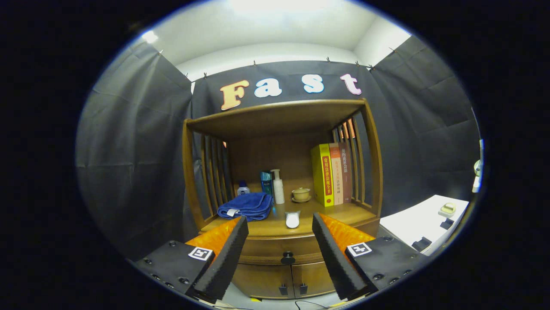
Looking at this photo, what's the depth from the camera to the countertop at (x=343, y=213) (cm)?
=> 41.5 centimetres
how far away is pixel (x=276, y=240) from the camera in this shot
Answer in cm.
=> 33.1 centimetres
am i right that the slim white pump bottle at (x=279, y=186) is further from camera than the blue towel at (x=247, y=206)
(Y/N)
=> Y
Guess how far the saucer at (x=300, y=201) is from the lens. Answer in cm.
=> 60.8 centimetres
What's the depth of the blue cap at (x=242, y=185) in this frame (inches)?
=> 26.0 inches
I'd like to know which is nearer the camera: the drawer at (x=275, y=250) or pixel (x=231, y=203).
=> the drawer at (x=275, y=250)
